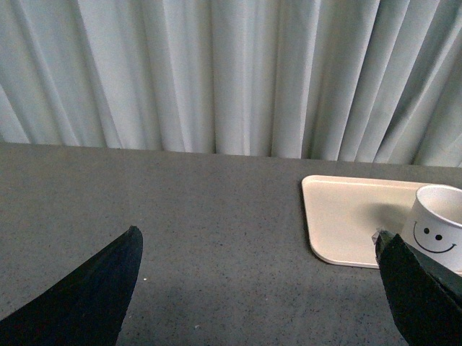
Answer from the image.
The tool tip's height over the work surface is 231 mm.
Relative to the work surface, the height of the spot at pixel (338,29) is 275 mm.
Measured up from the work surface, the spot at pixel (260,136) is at 45 mm.
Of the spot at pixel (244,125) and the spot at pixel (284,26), the spot at pixel (284,26) is higher.
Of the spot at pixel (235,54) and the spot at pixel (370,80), the spot at pixel (235,54) is higher.
